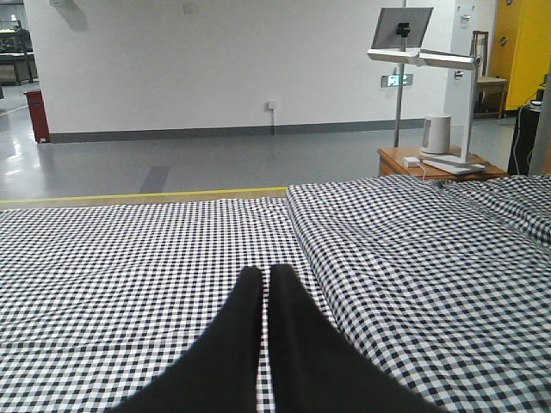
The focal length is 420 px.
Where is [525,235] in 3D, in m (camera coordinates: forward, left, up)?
(0.987, -0.596, -0.110)

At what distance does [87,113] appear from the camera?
4525mm

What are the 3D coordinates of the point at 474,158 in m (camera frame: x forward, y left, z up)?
(1.876, -0.912, 0.126)

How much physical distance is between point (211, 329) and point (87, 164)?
159.40 inches

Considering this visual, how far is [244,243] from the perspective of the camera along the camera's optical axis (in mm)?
1157

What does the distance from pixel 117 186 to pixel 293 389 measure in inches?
131.60

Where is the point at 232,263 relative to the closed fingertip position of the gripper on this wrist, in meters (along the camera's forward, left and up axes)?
(0.938, 0.084, -0.160)

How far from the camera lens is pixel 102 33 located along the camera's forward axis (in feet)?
14.028

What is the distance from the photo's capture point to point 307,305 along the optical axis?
0.094 m

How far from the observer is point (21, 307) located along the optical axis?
89.5 cm

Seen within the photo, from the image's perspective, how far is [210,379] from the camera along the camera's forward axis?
0.216 ft

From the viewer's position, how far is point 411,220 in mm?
1100

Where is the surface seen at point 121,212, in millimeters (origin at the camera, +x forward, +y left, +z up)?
(1399, 474, -81)

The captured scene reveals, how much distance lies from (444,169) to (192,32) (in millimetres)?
3357

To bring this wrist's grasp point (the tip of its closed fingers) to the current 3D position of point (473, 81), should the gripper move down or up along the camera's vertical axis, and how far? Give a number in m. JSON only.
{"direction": "up", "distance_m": 0.437}

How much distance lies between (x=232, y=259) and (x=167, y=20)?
3.811 metres

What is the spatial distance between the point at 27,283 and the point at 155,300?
0.323m

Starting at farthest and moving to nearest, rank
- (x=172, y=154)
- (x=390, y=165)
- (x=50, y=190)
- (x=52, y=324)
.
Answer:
(x=172, y=154)
(x=50, y=190)
(x=390, y=165)
(x=52, y=324)

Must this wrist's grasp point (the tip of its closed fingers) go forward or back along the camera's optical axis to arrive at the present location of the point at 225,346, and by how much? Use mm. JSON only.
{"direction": "back", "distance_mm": 44}

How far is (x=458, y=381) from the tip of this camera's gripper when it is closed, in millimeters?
579

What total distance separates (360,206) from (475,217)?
11.58 inches

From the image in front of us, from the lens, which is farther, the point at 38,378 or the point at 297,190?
the point at 297,190

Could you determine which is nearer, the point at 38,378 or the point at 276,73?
the point at 38,378

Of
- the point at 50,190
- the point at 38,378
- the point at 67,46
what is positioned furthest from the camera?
the point at 67,46

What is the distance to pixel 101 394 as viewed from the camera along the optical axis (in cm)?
67.1

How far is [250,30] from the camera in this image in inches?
172.45

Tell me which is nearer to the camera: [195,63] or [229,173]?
[229,173]
